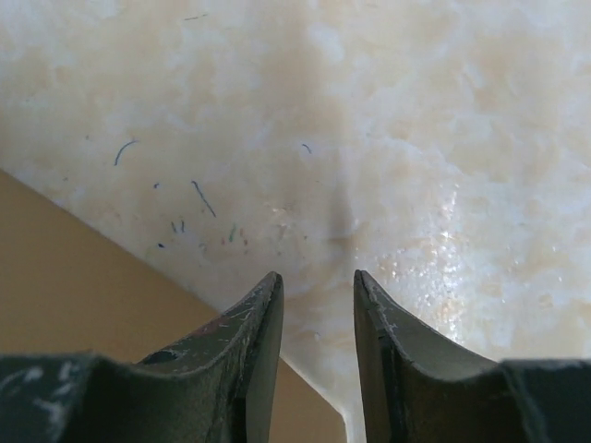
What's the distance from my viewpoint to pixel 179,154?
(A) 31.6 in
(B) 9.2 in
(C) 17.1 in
B
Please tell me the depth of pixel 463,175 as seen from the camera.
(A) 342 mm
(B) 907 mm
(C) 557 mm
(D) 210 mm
D
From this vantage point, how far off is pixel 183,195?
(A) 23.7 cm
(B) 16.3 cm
A
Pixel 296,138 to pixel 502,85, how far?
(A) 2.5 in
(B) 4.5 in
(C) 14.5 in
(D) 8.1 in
B
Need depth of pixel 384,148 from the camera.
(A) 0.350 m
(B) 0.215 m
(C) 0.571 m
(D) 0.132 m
B
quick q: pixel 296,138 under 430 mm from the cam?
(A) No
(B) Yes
B
